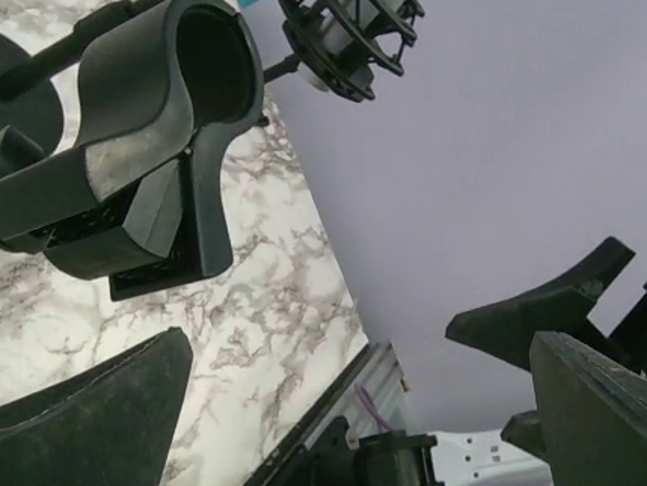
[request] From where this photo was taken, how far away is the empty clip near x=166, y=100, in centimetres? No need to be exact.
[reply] 17 cm
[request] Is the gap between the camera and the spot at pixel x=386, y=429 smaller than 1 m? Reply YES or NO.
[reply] YES
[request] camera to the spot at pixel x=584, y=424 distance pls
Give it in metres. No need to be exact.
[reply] 0.10 m
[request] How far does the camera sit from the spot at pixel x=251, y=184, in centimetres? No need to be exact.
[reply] 74 cm
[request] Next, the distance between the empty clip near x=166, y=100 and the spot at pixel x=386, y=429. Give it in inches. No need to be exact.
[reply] 30 in
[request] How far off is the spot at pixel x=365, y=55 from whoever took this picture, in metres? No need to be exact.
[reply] 0.34 m
